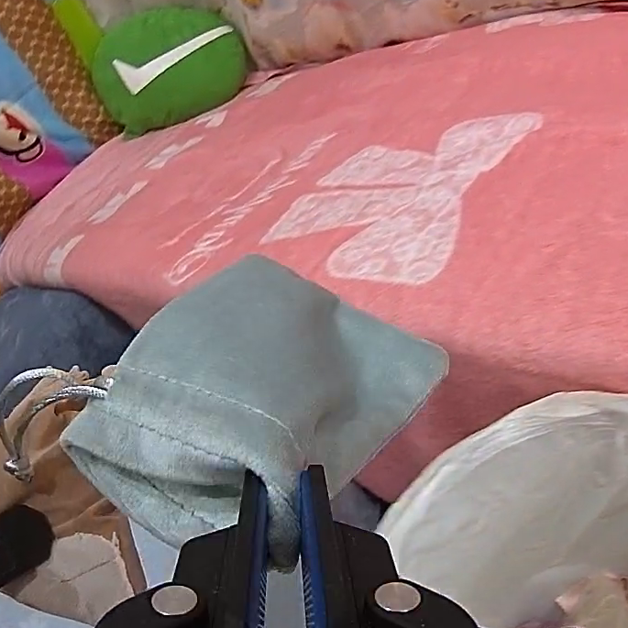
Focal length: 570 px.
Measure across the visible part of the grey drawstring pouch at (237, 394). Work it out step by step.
Real size ~ 6.5 cm
Endpoints: (147, 322), (347, 483)
Size in the image = sqrt((347 - 147)**2 + (483 - 322)**2) = 257 px
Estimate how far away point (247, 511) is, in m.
0.10
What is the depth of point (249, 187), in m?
0.69
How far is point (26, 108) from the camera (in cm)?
105.1
